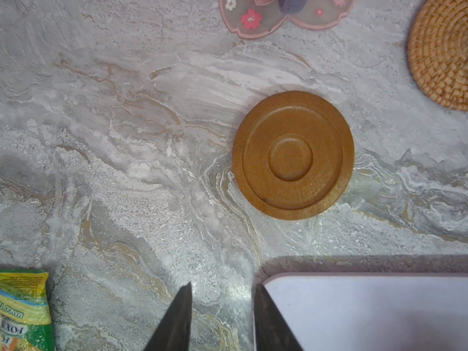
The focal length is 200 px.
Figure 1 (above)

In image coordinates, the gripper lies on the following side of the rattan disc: left.
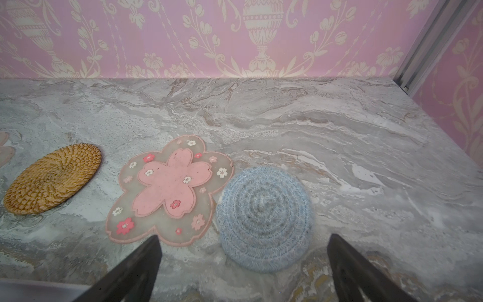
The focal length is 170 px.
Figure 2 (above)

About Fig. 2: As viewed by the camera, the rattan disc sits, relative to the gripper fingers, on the left.
